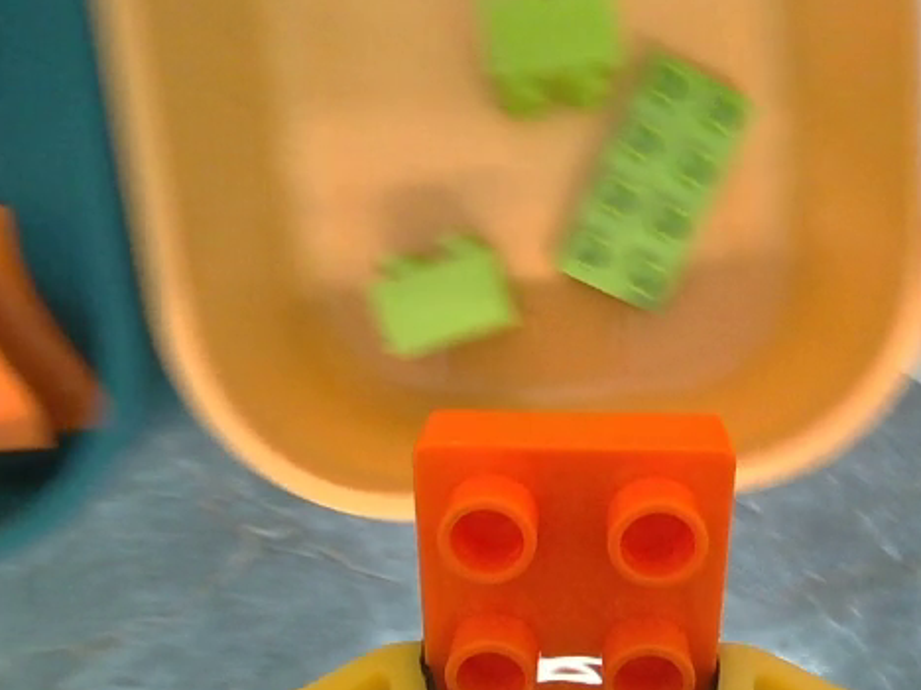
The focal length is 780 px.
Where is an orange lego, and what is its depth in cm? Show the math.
Location: (573, 531)
Edge pixels: (426, 644), (717, 644)
Span in the image = 717 - 426 = 291 px
True span ≈ 3.2 cm
Depth = focal length · true span / span in the image = 780 · 3.2 / 291 = 8.6 cm
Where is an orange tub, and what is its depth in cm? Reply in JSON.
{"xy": [309, 128], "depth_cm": 21.0}
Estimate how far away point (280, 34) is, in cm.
20.4
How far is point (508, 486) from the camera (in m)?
0.08
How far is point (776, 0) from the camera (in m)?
0.21
